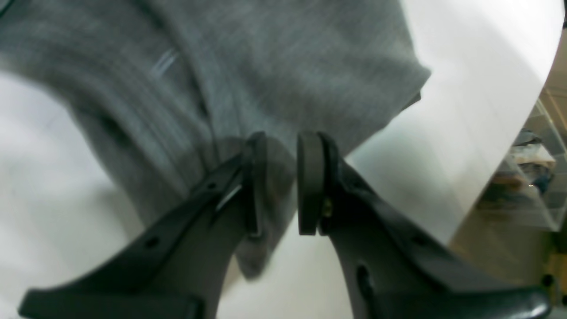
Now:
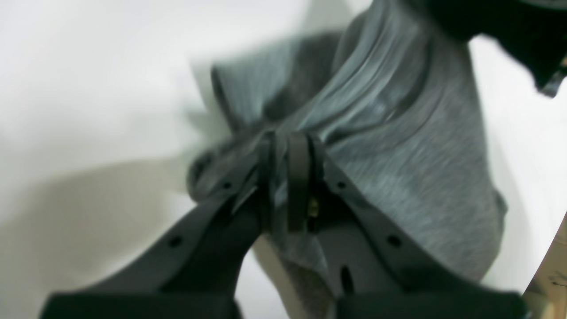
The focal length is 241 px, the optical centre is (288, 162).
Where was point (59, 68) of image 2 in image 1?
out of view
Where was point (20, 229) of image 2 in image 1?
out of view
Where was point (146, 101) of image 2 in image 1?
out of view
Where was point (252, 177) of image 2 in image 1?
on the gripper
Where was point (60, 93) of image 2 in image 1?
out of view
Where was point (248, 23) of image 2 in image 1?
out of view
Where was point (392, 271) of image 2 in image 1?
on the gripper
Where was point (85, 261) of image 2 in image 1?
out of view
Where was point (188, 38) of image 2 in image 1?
out of view
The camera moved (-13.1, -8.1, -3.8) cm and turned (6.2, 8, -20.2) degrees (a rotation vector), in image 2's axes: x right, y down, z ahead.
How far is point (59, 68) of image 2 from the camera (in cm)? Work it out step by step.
Same point in image 1: out of view, so can't triangulate
Estimated depth ≈ 11.2 cm
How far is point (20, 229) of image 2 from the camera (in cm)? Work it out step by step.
Same point in image 1: out of view, so can't triangulate
Estimated depth ≈ 10.3 cm
